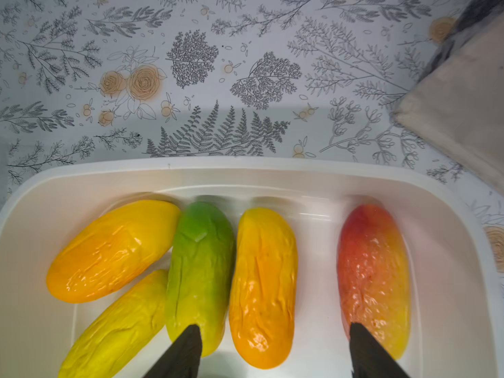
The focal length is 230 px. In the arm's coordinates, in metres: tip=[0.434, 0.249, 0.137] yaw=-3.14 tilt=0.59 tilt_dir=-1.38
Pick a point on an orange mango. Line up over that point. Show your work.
Orange mango: pixel (263, 293)
Where the gripper would land: (285, 290)
Gap right in the picture ~ -0.015 m
Gap up in the picture ~ -0.001 m
Picture right, in the arm's axes = (cos(yaw), sin(yaw)) = (cos(-3.14), sin(-3.14)) = (-1.000, -0.002)
Picture up, in the arm's axes = (-sin(yaw), cos(yaw)) = (0.002, -1.000)
Move = gap right * picture right + gap up * picture up = -0.015 * (-1.000, -0.002) + (-0.001) * (0.002, -1.000) = (0.015, 0.001) m
Target = tip + move = (0.434, 0.249) + (0.015, 0.001) = (0.449, 0.250) m
Length of the move = sqrt(0.015**2 + 0.001**2) = 0.015 m
Lined up to begin with (within 0.02 m)? 0.015 < 0.02, so yes
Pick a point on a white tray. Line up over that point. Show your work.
White tray: pixel (27, 327)
Where the gripper would land: (285, 290)
Gap right in the picture ~ -0.221 m
Gap up in the picture ~ -0.037 m
Picture right, in the arm's axes = (cos(yaw), sin(yaw)) = (cos(-3.14), sin(-3.14)) = (-1.000, -0.002)
Picture up, in the arm's axes = (-sin(yaw), cos(yaw)) = (0.002, -1.000)
Move = gap right * picture right + gap up * picture up = -0.221 * (-1.000, -0.002) + (-0.037) * (0.002, -1.000) = (0.221, 0.037) m
Target = tip + move = (0.434, 0.249) + (0.221, 0.037) = (0.655, 0.286) m
Length of the move = sqrt(0.221**2 + 0.037**2) = 0.224 m
Lined up to begin with (within 0.02 m)? 0.224 >= 0.02, so no
